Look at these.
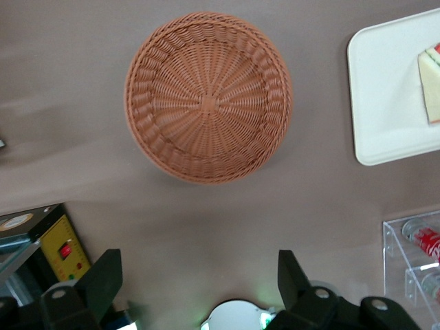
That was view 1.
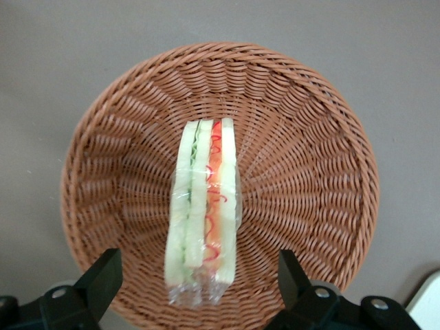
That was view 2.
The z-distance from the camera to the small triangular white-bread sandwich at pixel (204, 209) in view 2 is 19.7 centimetres.
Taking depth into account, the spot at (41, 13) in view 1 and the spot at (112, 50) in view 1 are 12.5 centimetres apart.
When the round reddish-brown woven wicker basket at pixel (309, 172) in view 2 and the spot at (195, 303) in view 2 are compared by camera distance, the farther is the round reddish-brown woven wicker basket at pixel (309, 172) in view 2.
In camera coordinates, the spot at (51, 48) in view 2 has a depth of 26.8 centimetres.
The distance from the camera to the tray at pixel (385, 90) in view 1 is 51.0 centimetres.
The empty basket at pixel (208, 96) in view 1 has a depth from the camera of 49.6 centimetres.
